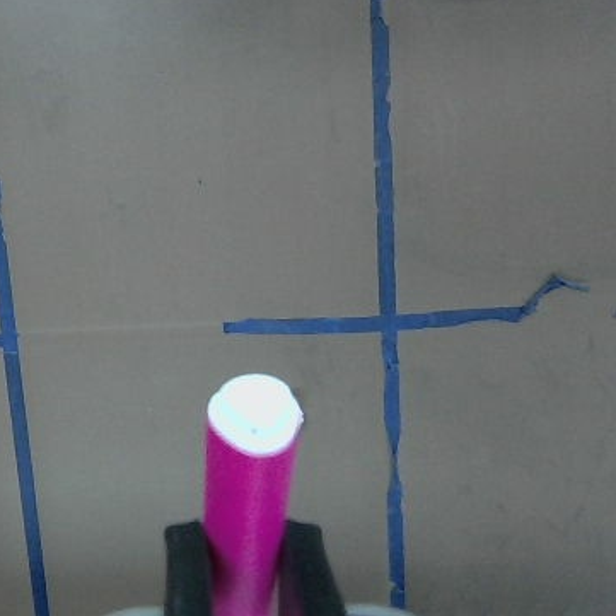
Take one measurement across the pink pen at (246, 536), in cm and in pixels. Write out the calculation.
Physical size ≈ 1.4 cm
Edges: (206, 534), (281, 539)
Size in pixels = √((281 - 206)² + (539 - 534)²) = 75 px
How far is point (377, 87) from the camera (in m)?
0.459
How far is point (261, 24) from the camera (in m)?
0.457
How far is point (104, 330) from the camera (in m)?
0.498
